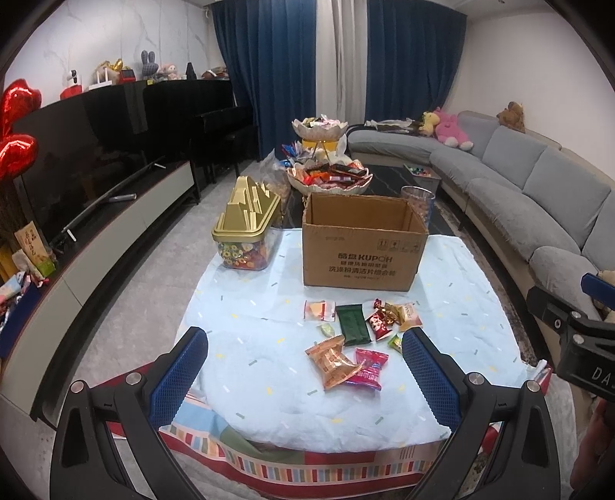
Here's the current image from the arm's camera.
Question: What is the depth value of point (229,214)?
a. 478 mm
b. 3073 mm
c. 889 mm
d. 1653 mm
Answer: a

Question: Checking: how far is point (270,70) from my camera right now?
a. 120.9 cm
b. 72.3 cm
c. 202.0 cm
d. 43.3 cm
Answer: c

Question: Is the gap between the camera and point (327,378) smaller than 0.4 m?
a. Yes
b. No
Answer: a

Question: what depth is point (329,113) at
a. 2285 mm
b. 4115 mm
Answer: a

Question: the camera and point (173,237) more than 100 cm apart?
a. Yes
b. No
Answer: a

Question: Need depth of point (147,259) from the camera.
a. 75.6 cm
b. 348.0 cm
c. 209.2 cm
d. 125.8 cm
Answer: d

